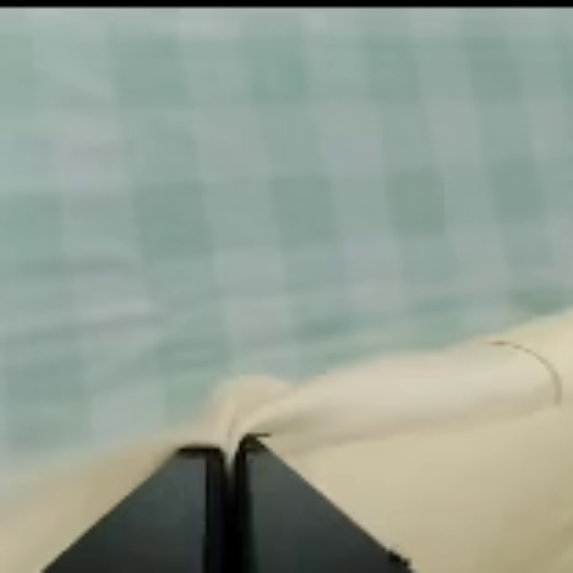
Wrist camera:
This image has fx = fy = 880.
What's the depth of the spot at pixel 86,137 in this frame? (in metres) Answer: About 0.432 metres.
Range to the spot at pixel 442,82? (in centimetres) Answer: Roughly 54.4 centimetres.
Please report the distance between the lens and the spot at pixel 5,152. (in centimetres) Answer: It's 41.2 centimetres away.
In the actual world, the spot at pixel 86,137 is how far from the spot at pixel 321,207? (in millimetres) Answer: approx 133 millimetres
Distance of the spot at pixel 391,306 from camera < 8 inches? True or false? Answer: false
